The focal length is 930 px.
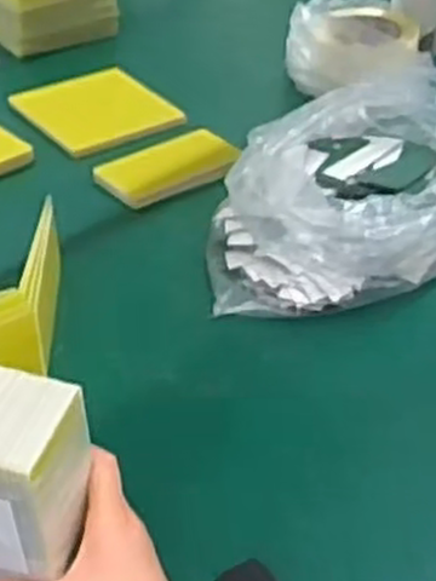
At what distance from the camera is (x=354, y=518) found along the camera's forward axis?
1.992 feet

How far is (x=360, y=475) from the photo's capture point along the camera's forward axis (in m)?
0.64

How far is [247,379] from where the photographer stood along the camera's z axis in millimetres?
683

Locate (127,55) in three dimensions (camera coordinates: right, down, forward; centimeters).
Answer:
(-11.1, -28.8, 119.1)

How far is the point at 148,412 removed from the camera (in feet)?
2.12

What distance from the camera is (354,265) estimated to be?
0.78 meters

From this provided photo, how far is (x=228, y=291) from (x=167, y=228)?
0.12 meters

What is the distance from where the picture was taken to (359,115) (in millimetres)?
974

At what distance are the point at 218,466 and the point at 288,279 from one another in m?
0.21

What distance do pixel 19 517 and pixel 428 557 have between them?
273 mm

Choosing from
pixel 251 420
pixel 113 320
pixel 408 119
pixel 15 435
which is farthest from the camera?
pixel 408 119

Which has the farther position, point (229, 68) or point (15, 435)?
point (229, 68)

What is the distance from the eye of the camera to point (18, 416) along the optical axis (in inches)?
18.41

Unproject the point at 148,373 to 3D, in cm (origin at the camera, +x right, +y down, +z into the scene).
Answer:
(-5.3, 6.4, 71.0)

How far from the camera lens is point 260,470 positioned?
0.62 meters

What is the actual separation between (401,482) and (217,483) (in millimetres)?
135

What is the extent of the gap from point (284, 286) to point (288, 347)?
61 millimetres

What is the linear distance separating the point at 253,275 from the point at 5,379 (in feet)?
1.10

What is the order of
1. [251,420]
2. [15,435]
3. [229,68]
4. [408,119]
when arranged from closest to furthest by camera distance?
[15,435], [251,420], [408,119], [229,68]

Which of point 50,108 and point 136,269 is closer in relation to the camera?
point 136,269

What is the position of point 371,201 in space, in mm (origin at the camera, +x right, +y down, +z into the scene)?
(122, -70, 745)

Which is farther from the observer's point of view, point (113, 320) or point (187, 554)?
point (113, 320)

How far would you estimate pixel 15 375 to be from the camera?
0.49 meters
